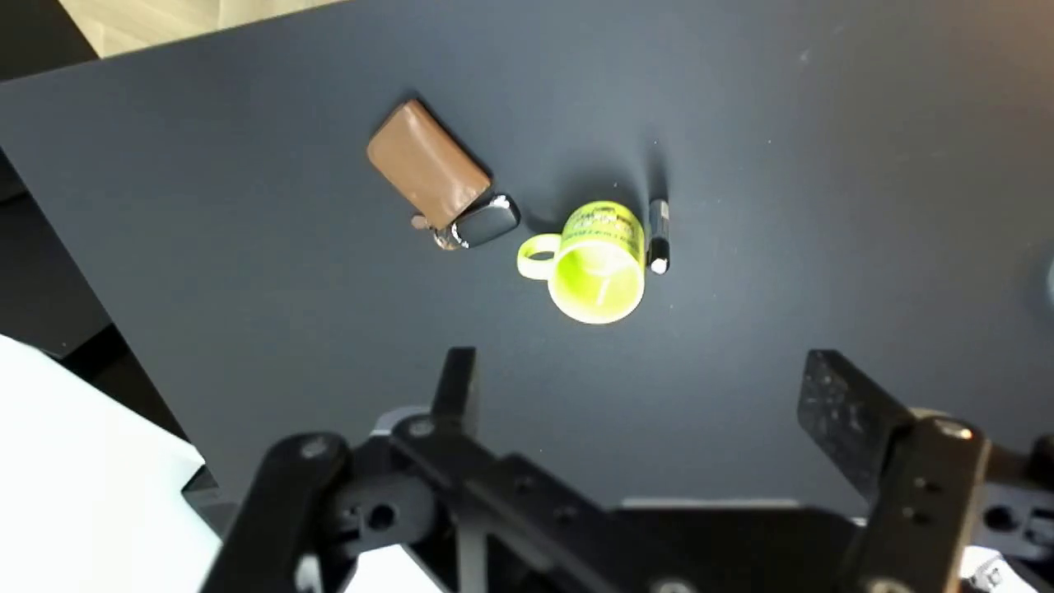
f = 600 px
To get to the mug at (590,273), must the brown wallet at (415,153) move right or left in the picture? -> right
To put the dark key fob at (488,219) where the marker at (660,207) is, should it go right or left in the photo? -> right
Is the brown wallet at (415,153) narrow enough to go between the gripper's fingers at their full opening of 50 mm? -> no
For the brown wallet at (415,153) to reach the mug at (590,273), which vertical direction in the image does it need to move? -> down
